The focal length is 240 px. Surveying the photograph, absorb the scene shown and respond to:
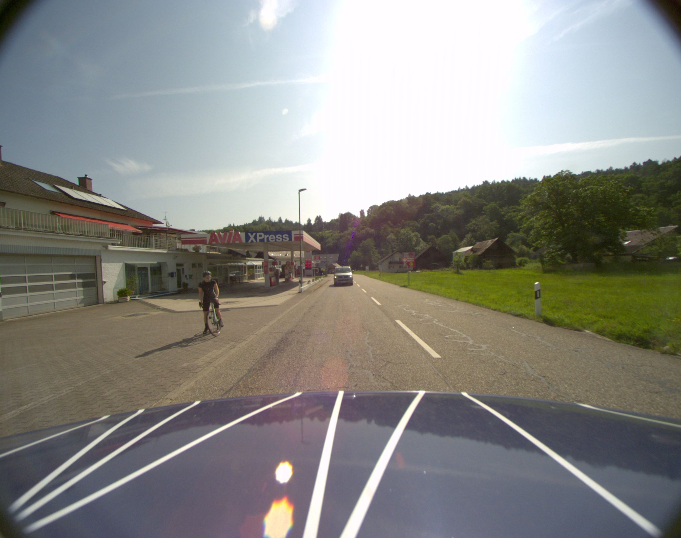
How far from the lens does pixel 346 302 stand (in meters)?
11.6

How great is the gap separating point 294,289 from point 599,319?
19.8 meters

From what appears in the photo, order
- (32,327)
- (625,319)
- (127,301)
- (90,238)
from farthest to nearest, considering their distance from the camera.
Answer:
1. (127,301)
2. (90,238)
3. (32,327)
4. (625,319)

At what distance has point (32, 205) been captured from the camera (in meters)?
16.8

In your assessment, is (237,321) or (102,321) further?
(102,321)

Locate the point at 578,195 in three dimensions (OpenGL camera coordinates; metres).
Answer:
(33.77, 10.89, -34.19)

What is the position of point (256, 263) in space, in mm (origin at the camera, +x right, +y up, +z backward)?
(-14019, 1405, -39181)

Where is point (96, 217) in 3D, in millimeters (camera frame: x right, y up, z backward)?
(-21528, 4744, -20956)

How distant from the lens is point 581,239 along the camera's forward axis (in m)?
34.5

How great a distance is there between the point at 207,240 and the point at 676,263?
51942mm

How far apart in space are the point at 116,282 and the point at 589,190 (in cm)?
5495

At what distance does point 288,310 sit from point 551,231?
5033 centimetres

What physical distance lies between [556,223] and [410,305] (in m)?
47.0

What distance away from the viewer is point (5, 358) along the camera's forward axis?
6005 mm

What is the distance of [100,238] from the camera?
14941mm

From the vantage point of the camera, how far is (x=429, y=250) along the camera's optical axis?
66746 millimetres

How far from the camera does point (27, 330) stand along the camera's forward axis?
9493mm

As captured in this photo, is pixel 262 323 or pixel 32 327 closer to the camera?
pixel 262 323

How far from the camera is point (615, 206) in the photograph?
31.9m

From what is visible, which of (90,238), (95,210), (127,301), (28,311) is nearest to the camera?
(28,311)

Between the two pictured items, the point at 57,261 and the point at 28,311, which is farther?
the point at 57,261

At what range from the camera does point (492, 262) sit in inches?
2031

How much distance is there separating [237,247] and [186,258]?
650 cm
